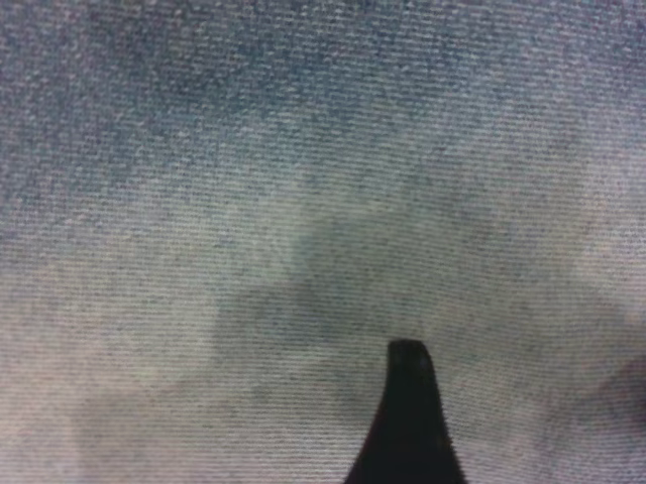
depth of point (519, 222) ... 5.0 in
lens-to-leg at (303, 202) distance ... 4.7 in
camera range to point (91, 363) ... 4.8 in
